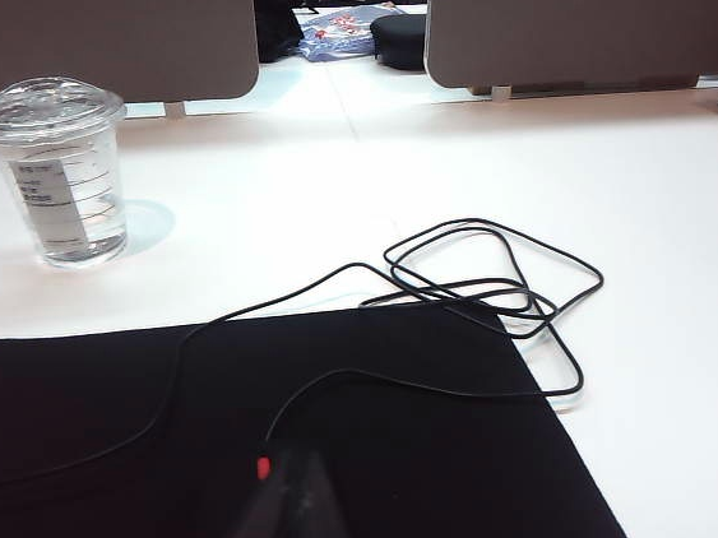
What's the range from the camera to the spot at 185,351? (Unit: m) 0.332
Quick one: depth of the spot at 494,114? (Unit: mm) 710
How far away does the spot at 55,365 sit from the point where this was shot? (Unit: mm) 322
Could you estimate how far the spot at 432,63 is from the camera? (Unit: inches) 27.9
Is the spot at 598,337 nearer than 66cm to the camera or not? Yep.
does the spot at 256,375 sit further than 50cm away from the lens Nope.
